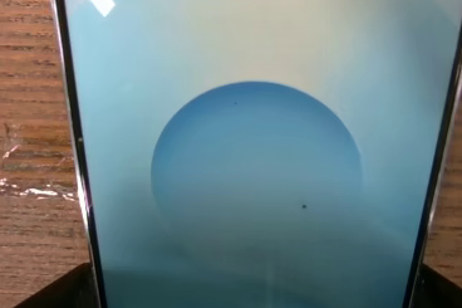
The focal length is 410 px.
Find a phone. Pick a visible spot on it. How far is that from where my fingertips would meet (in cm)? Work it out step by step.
Where the fingertips would meet: pixel (250, 285), depth ~ 9.5 cm
Phone: pixel (266, 34), depth ~ 7.0 cm
Forward = object depth - fingertip depth = 7.0 - 9.5 = -2.5 cm
Right of the fingertips ~ 0.3 cm
Down from the fingertips ~ -5.2 cm
Total distance = sqrt(forward**2 + right**2 + down**2) = sqrt((-2.5)**2 + 0.3**2 + (-5.2)**2) = 5.8 cm
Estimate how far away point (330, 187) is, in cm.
7.9
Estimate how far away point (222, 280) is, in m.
0.09
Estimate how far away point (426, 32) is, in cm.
6.9
